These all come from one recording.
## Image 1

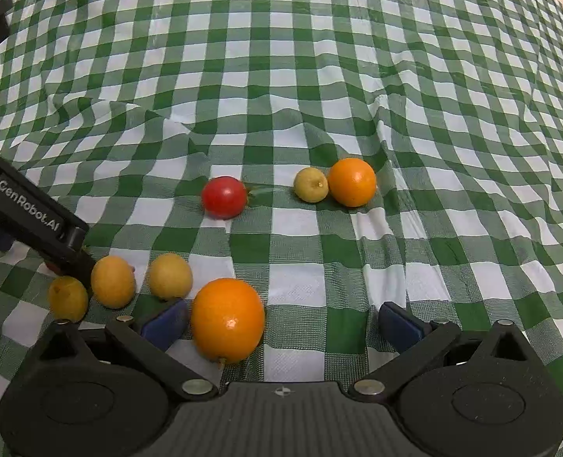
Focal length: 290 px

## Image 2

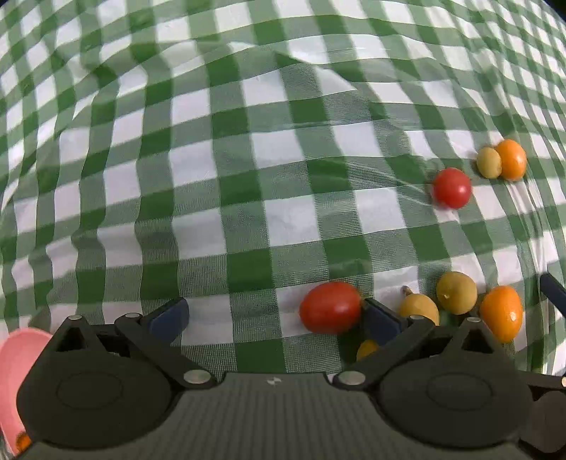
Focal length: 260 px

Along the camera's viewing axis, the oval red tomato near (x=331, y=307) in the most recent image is 12.9 cm out.
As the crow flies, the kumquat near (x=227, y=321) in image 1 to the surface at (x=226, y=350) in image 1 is 1.3 cm.
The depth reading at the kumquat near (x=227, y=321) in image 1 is 11.7 cm.
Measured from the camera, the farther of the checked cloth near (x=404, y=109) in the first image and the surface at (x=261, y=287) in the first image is the checked cloth near (x=404, y=109) in the first image.
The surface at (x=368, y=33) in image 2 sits 19.3 cm from the camera.
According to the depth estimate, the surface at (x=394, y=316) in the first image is 11.0 cm from the camera.
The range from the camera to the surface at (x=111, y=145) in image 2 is 18.6 cm.
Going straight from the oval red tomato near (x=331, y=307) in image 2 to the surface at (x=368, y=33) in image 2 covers 25.4 cm.
